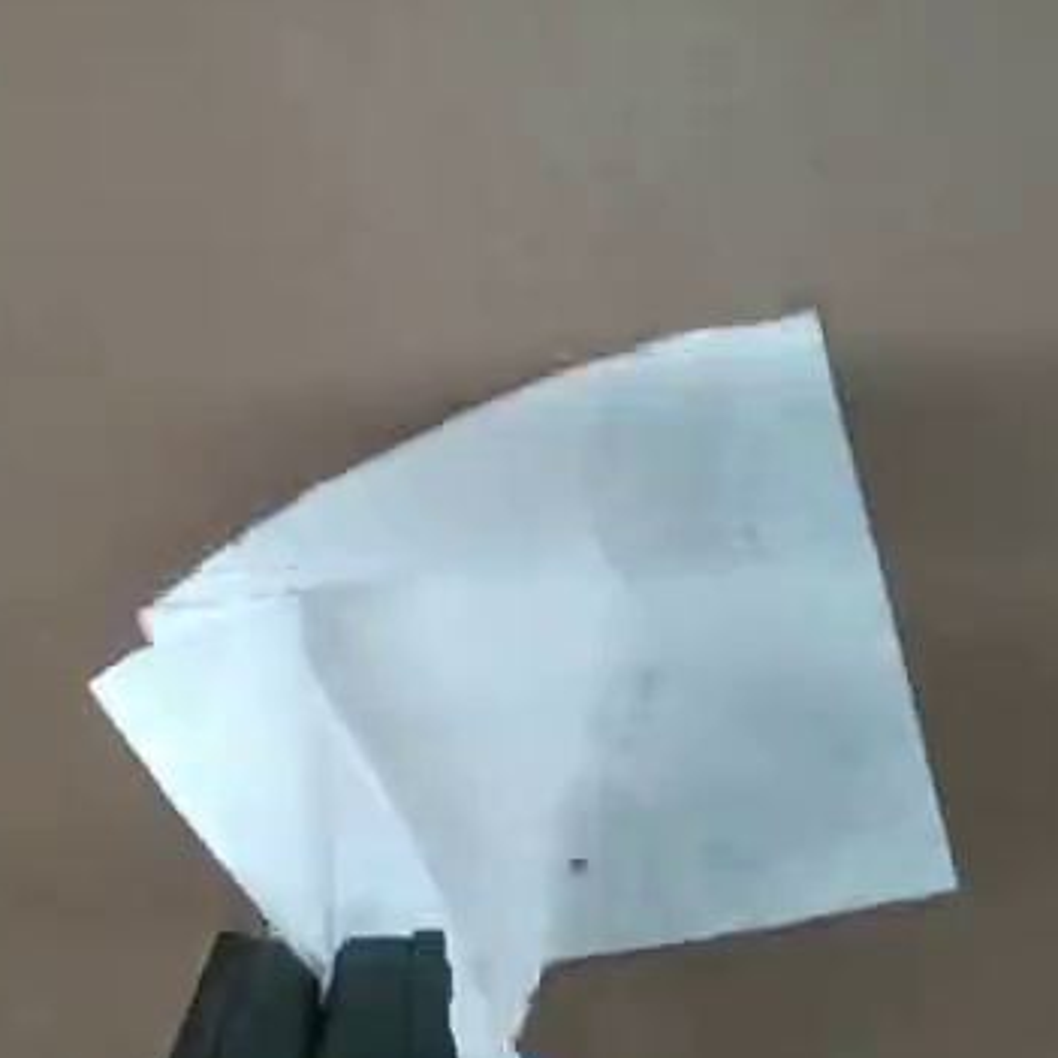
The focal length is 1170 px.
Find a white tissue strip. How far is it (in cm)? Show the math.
Location: (553, 691)
Opposite edges: (427, 435), (639, 947)
Span in the image = √((639 − 427)² + (947 − 435)²) = 554 px
Actual span ≈ 10.9 cm
Depth = focal length × actual span ÷ span in the image = 1170 × 10.9 ÷ 554 = 23.0 cm
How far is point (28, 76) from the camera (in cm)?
20.8
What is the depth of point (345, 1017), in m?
0.125
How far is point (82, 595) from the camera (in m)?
0.238
